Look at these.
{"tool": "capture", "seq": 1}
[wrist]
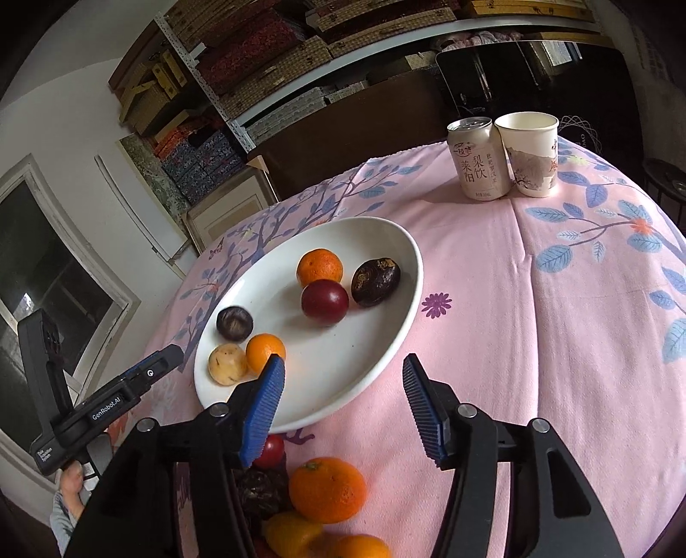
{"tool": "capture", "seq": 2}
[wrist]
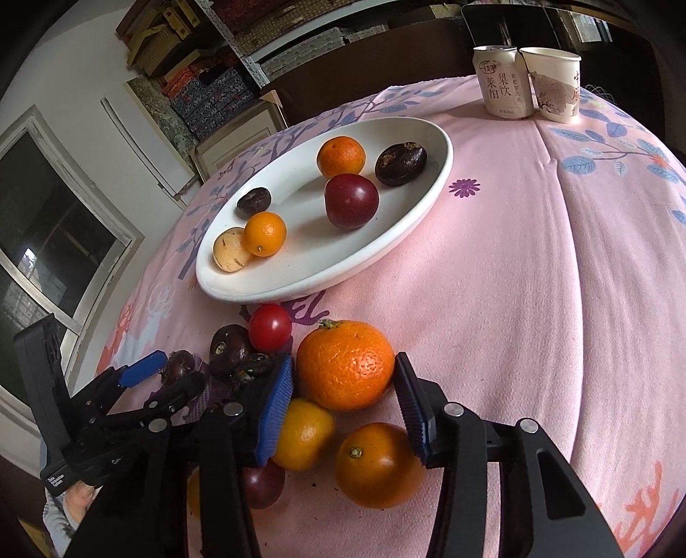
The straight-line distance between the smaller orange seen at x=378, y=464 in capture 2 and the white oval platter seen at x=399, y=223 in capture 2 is 11.0 centimetres.
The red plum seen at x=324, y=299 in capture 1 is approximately 4.1 centimetres in width.
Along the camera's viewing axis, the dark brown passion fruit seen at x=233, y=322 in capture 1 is 25.9 centimetres out.
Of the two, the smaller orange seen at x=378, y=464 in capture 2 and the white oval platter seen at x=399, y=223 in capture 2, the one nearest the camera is the smaller orange.
